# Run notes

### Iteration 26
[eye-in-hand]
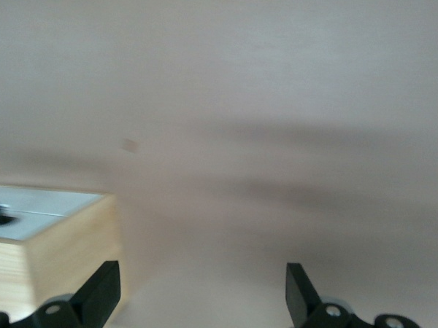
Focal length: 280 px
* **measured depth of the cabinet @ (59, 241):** 445 mm

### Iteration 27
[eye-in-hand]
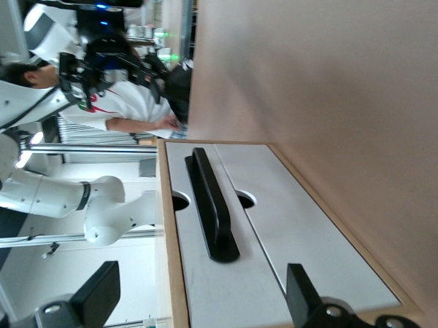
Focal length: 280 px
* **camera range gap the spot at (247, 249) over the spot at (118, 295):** 118 mm

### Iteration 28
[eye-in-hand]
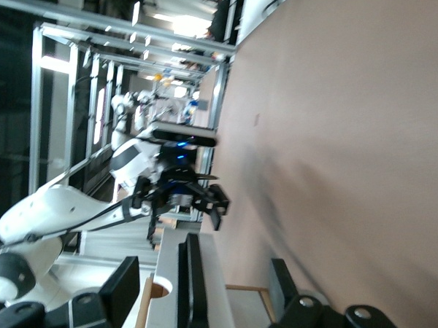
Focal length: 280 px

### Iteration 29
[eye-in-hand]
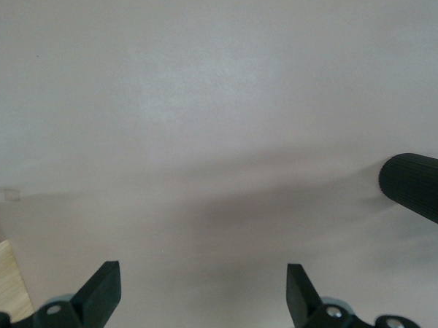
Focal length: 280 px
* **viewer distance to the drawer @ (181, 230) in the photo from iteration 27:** 280 mm
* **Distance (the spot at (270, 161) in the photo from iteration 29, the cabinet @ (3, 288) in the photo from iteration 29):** 542 mm
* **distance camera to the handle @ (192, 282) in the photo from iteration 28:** 170 mm
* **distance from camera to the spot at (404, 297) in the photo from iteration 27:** 234 mm
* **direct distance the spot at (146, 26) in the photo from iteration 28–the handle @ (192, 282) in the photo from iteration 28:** 1097 mm
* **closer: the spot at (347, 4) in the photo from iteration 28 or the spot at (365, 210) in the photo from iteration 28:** the spot at (365, 210) in the photo from iteration 28
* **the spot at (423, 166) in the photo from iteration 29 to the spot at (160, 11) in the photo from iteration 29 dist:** 493 mm
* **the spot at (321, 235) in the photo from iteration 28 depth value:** 329 mm
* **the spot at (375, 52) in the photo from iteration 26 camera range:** 384 mm
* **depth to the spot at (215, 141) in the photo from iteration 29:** 510 mm
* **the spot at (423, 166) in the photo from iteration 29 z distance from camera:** 431 mm
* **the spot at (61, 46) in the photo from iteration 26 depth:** 512 mm
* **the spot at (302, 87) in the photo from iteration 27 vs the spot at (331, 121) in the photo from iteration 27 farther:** the spot at (302, 87) in the photo from iteration 27
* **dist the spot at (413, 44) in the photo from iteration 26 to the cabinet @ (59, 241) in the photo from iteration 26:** 588 mm
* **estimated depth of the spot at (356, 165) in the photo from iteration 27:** 300 mm
